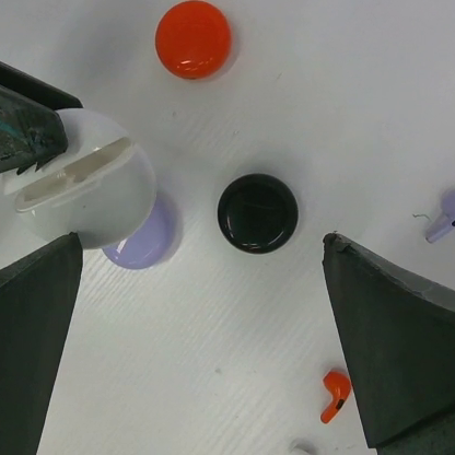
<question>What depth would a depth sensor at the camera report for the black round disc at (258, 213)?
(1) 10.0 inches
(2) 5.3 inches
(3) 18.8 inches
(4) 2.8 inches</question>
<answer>1</answer>
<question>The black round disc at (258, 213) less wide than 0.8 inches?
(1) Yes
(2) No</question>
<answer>2</answer>
